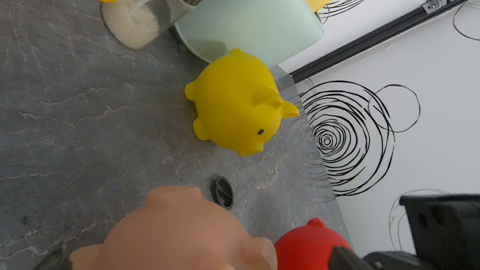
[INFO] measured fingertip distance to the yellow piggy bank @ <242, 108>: 23 cm
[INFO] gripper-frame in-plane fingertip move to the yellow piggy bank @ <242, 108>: right by 5 cm, then down by 7 cm
